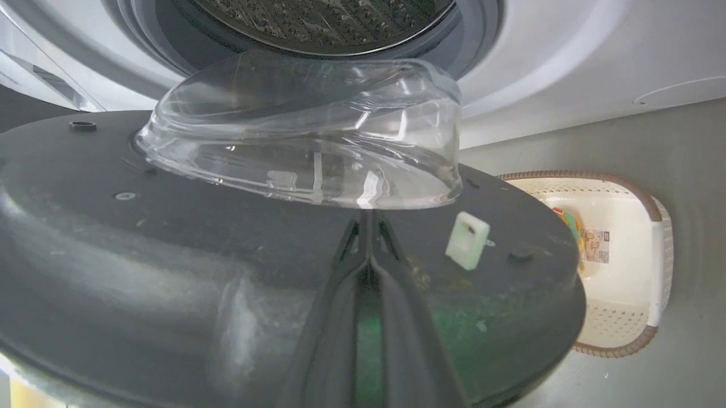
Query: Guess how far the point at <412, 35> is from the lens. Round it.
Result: It's 37cm away.
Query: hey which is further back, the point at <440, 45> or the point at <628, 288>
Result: The point at <628, 288>, by depth.
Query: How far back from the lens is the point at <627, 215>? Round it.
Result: 41cm from the camera.
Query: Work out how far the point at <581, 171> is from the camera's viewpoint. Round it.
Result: Its depth is about 37cm.
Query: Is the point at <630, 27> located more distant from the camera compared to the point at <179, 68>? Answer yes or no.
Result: no
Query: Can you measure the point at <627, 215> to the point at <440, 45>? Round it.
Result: Best guess: 39cm.
